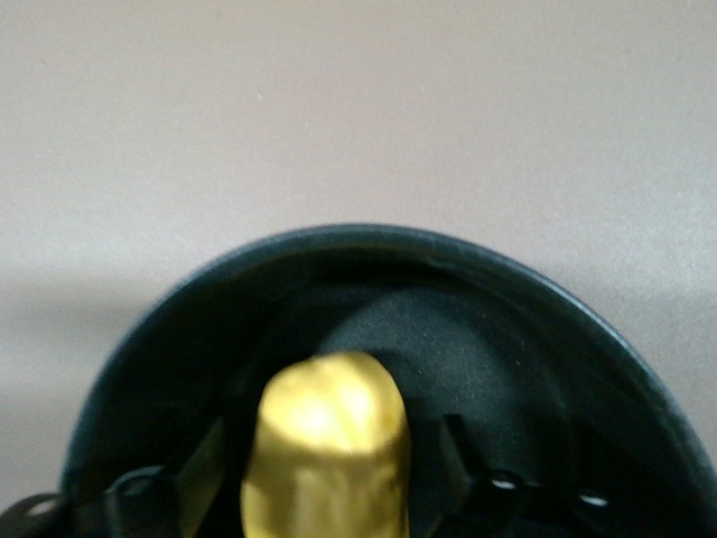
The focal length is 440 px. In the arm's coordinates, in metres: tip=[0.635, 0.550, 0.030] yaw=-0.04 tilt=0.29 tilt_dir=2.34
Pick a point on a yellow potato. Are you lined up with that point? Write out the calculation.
Yellow potato: at (328, 450)
Spot straight below the gripper: (332, 428)
Gap right in the image: about 0.003 m
Gap up in the image: about -0.003 m
Image right, in the arm's axes = (cos(yaw), sin(yaw)) = (cos(-0.04), sin(-0.04)) = (0.999, -0.040)
Image up, in the arm's axes = (-sin(yaw), cos(yaw)) = (0.040, 0.999)
Move = gap right * image right + gap up * image up = 0.003 * (0.999, -0.040) + (-0.003) * (0.040, 0.999) = (0.003, -0.003) m
Goal = tip + move = (0.635, 0.550) + (0.003, -0.003) = (0.638, 0.547) m
Distance to move = sqrt(0.003^2 + (-0.003)^2) = 0.004 m
Lined up (within 0.02 m)? 0.004 < 0.02, so yes
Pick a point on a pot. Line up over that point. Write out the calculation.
Pot: at (515, 370)
Spot straight below the gripper: (332, 428)
Gap right in the image: about 0.070 m
Gap up in the image: about 0.019 m
Image right, in the arm's axes = (cos(yaw), sin(yaw)) = (cos(-0.04), sin(-0.04)) = (0.999, -0.040)
Image up, in the arm's axes = (-sin(yaw), cos(yaw)) = (0.040, 0.999)
Move = gap right * image right + gap up * image up = 0.070 * (0.999, -0.040) + 0.019 * (0.040, 0.999) = (0.071, 0.016) m
Goal = tip + move = (0.635, 0.550) + (0.071, 0.016) = (0.706, 0.566) m
Distance to move = sqrt(0.071^2 + 0.016^2) = 0.073 m
Lined up to begin with (within 0.02 m)? 0.073 >= 0.02, so no
